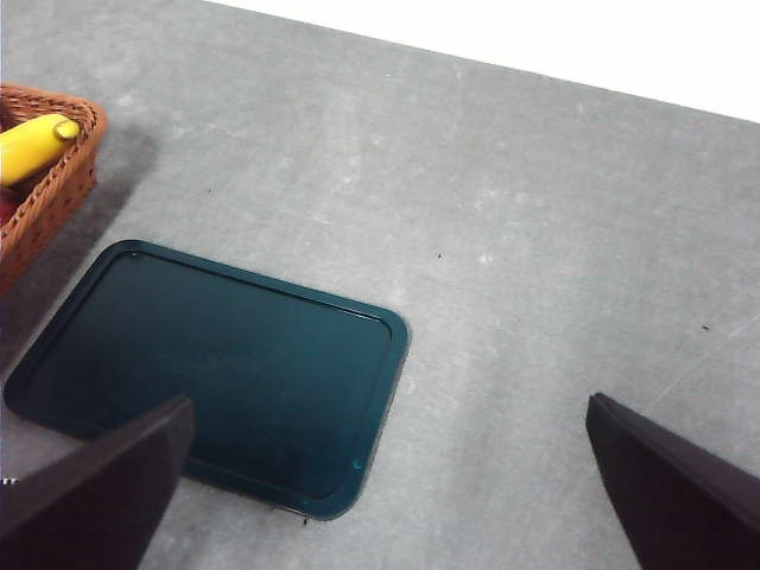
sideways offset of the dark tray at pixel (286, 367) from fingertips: left by 7.9cm
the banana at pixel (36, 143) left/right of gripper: left
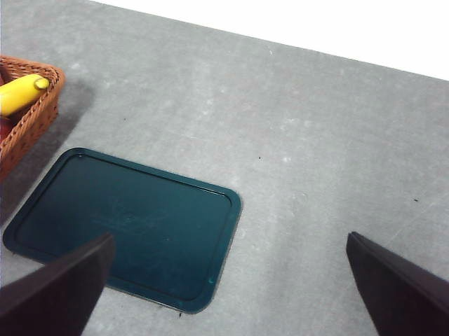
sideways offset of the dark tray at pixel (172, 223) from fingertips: left by 7.5cm
